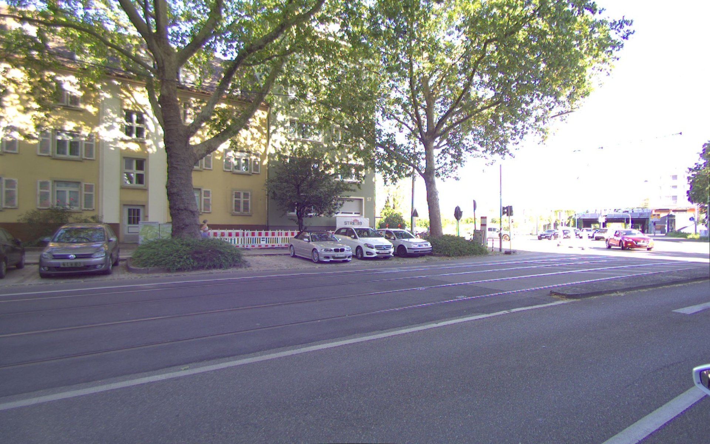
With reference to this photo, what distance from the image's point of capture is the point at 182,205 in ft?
45.9

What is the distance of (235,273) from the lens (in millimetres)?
10950

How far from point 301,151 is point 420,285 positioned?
21.2 meters

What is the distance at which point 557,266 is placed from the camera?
42.5 feet

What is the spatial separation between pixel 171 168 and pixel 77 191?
12581 millimetres

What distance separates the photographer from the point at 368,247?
1741 cm

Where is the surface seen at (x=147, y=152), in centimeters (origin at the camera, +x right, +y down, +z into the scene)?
(-1360, -445, 2353)

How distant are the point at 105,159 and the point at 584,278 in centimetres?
2550

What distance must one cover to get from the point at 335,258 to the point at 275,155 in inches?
553

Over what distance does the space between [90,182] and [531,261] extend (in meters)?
24.7

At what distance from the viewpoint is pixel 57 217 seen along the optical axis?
66.2 feet

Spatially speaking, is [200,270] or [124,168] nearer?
[200,270]

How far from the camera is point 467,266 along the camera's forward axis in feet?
41.9

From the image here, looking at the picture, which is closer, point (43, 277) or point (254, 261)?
point (43, 277)

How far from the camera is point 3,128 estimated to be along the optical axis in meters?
19.9

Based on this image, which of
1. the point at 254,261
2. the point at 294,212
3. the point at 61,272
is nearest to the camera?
the point at 61,272

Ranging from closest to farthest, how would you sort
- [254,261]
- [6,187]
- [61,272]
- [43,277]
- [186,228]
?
[43,277] → [61,272] → [186,228] → [254,261] → [6,187]

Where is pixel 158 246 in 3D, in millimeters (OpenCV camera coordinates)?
(-6999, 734, 12798)

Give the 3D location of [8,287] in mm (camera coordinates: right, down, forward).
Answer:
(-7867, 1362, 8198)

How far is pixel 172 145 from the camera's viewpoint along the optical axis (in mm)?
13921

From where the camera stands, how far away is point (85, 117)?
22.0 metres

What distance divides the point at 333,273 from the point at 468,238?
13198 millimetres

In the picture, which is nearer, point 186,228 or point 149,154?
point 186,228
